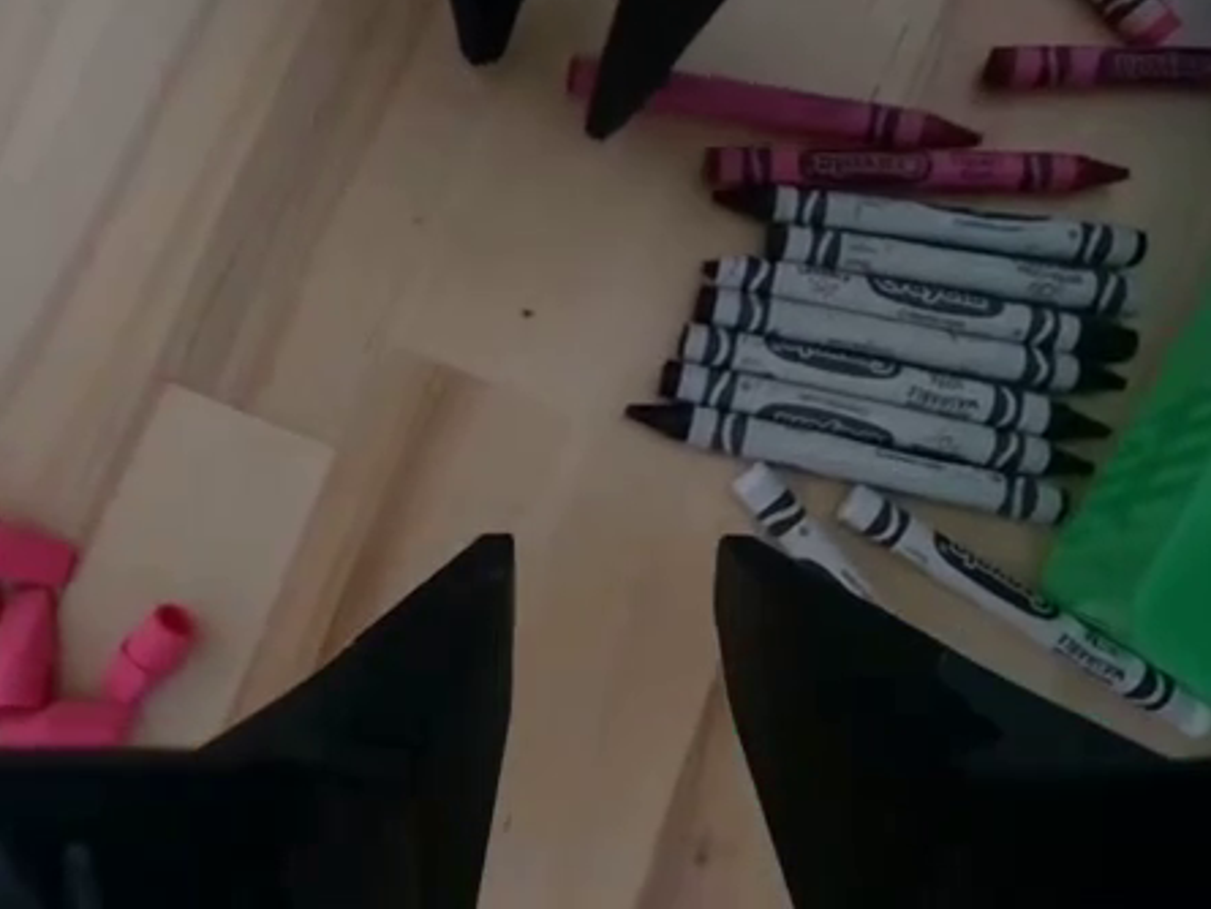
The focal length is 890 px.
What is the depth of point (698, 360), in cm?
18.7
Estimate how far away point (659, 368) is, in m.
0.19
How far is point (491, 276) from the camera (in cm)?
19.6
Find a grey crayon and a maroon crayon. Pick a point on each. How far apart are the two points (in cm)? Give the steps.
Grey crayon: at (1089, 292), depth ≈ 18.6 cm
Maroon crayon: at (956, 172), depth ≈ 19.1 cm
Gap in the image plane ≈ 3.7 cm
Depth gap = 19.1 − 18.6 = 0.5 cm
Total distance = √(gap in the image plane² + depth gap²) = √(3.7² + 0.5²) = 3.7 cm
